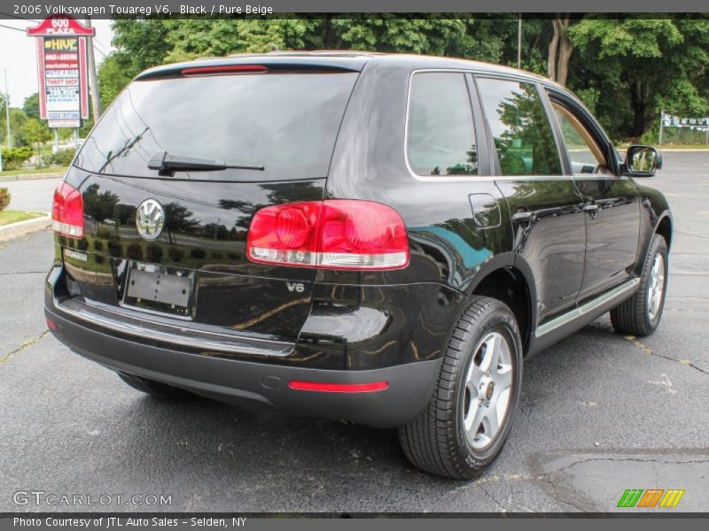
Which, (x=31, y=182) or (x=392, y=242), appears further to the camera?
(x=31, y=182)

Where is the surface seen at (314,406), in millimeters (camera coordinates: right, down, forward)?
(-147, 515, 2570)

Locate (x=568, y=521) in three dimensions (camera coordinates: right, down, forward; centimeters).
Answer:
(84, 101, 277)

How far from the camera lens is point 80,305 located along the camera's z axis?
3.07 m

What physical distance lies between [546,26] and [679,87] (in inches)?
416

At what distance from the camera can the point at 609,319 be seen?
5.79 m

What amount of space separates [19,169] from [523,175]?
29716 millimetres

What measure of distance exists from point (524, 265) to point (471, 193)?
0.52 m

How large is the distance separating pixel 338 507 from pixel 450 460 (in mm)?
496

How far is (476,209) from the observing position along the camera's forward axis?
2971 millimetres

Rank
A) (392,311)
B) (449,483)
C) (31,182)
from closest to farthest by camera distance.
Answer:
(392,311) < (449,483) < (31,182)

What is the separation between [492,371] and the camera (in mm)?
3160

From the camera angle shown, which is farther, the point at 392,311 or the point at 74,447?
the point at 74,447

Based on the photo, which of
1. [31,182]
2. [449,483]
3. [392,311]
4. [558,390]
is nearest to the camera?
[392,311]

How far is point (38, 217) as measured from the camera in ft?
36.4

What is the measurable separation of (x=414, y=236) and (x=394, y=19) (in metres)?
35.6

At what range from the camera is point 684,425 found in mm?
3674

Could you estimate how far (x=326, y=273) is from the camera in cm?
250

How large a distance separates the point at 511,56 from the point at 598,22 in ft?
31.3

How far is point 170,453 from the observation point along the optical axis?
3314mm

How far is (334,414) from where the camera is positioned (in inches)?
102

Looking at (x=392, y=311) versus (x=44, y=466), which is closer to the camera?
(x=392, y=311)

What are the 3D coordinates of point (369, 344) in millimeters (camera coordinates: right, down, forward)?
(52, 281, 2502)
